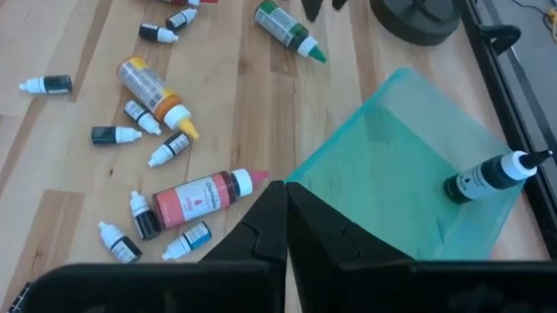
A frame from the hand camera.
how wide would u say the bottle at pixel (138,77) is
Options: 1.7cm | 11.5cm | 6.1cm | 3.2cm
3.2cm
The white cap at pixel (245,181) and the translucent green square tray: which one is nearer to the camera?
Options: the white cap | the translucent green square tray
the white cap
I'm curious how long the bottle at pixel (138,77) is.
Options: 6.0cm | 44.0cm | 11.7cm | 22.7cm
11.7cm
